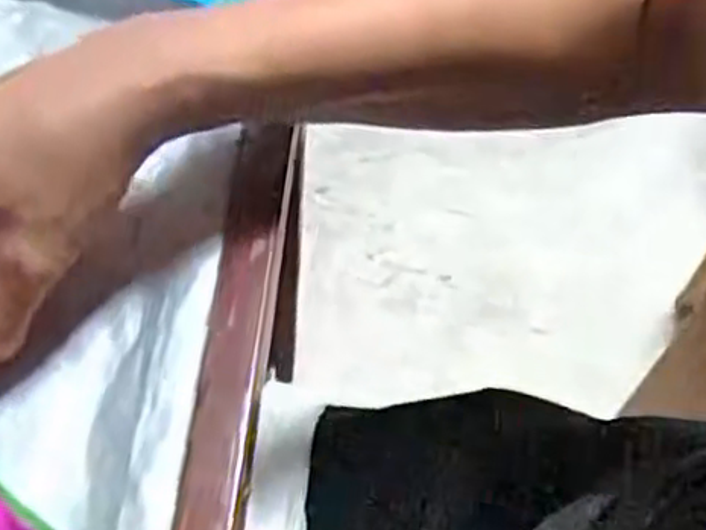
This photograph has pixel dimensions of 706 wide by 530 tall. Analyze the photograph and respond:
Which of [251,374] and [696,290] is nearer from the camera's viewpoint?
[251,374]

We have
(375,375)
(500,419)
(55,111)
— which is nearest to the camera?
(55,111)

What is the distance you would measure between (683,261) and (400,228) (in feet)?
1.17

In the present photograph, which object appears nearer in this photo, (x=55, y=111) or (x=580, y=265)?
(x=55, y=111)

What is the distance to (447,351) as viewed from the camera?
121.8cm

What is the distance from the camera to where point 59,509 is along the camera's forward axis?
318 millimetres

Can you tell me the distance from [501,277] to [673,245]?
0.706 ft

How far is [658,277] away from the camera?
1.23m

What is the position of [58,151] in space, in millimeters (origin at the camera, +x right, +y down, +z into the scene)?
(-96, -37, 306)

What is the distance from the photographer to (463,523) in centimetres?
47.9

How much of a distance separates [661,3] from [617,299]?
914 mm

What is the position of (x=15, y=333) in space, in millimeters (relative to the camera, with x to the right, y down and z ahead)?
(-113, 23, 319)

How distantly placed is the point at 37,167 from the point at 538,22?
0.19 m

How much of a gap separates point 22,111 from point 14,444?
4.57 inches

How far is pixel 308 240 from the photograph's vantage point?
118.9cm

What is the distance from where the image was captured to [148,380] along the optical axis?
341 mm

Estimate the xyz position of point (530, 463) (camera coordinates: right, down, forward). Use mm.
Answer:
(88, 99, 487)

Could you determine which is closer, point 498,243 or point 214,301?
point 214,301

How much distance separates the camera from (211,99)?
32.2cm

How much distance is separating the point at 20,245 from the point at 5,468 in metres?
0.08

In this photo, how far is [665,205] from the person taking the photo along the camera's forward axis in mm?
1207

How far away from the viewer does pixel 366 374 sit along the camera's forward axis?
118.0 centimetres

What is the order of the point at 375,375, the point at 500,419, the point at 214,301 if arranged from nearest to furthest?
the point at 214,301 < the point at 500,419 < the point at 375,375
